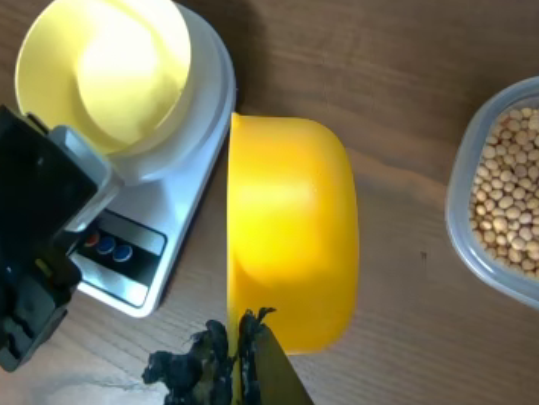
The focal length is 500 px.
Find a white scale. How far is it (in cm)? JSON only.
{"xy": [127, 251], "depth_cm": 34.8}
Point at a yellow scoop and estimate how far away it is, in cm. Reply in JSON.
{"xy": [293, 221], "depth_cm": 10.5}
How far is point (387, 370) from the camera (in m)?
0.313
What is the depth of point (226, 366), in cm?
8.2
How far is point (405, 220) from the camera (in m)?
0.327
